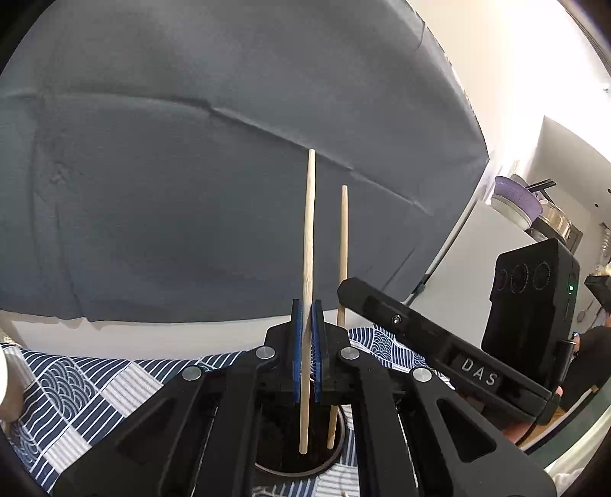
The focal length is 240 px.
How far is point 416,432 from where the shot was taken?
45mm

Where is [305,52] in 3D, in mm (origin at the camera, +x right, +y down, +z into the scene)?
(1, -212, 188)

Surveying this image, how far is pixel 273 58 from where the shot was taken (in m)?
0.179

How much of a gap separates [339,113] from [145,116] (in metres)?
0.220

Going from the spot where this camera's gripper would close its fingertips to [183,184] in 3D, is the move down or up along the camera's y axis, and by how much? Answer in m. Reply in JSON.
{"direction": "up", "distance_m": 0.103}

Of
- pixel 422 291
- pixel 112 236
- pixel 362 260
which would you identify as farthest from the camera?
pixel 422 291

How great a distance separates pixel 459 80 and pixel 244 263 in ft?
1.786

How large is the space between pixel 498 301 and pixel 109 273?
406 mm

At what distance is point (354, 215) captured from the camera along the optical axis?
1.258 ft

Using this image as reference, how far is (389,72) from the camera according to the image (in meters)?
0.243

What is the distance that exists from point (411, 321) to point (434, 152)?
41.8 centimetres

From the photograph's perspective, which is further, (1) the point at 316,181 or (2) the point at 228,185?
(1) the point at 316,181

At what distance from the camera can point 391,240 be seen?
0.499 metres

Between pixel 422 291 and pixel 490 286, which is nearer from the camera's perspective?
pixel 490 286

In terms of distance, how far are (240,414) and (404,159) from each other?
0.418 meters

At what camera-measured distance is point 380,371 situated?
6.3 cm

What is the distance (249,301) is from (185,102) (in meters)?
0.311

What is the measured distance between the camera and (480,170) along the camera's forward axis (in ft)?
1.907

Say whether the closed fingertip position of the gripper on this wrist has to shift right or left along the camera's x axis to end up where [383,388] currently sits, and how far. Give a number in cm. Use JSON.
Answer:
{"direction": "right", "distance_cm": 2.3}

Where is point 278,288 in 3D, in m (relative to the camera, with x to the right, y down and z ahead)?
(-0.044, 0.067, 0.401)

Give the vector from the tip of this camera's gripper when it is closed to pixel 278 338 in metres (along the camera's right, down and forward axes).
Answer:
(-0.010, -0.001, -0.044)

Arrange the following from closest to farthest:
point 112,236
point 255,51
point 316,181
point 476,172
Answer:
point 255,51
point 112,236
point 316,181
point 476,172

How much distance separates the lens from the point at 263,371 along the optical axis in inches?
2.72

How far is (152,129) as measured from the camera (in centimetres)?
16.5

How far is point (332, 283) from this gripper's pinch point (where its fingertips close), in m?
0.355

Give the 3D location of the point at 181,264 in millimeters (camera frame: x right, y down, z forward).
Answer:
(-157, 19, 273)

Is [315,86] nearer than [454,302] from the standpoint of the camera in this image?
Yes
